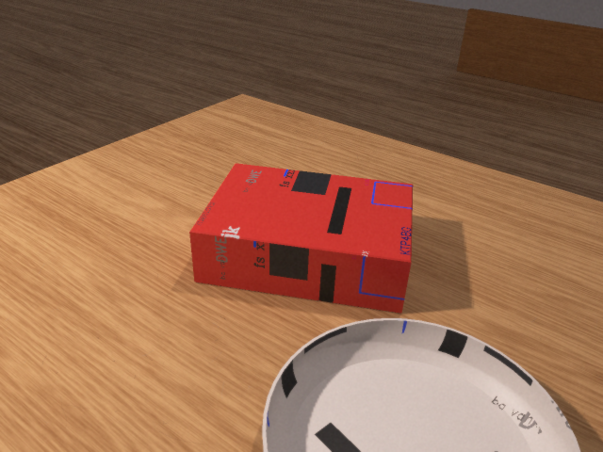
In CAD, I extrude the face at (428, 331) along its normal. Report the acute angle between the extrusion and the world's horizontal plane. ~8 degrees
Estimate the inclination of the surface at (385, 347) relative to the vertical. ~47 degrees
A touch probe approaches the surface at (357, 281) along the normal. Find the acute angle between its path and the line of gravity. ~90 degrees
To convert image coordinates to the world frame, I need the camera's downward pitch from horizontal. ~33 degrees
